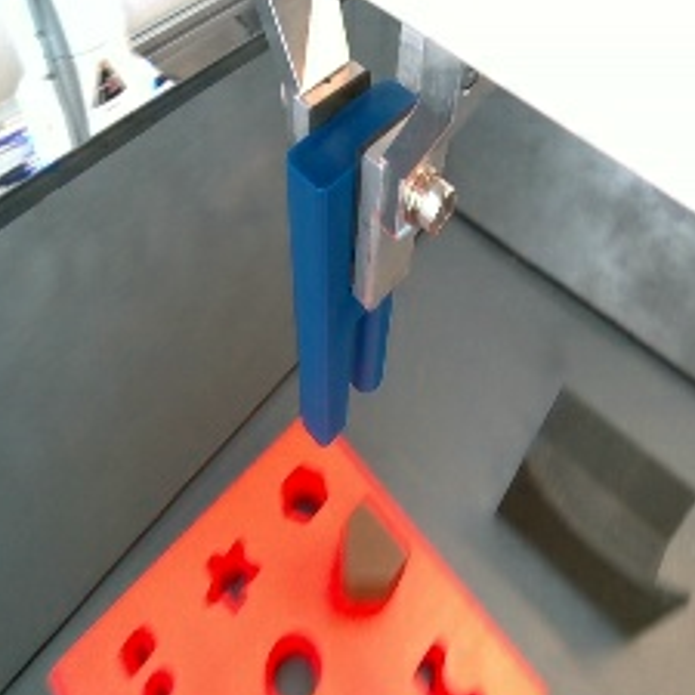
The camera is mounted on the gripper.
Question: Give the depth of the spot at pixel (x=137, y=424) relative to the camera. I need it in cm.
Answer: The camera is 39.2 centimetres from the spot at pixel (x=137, y=424).

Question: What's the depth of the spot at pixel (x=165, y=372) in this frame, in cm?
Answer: It's about 40.5 centimetres away.

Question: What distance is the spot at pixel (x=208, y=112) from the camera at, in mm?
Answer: 426 millimetres.

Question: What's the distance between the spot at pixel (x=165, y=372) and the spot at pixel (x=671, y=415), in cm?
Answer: Roughly 48.0 centimetres in a straight line.

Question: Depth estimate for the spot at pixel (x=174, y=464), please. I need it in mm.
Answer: It's about 411 millimetres away.

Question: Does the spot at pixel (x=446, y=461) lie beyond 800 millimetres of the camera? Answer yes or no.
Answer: No.

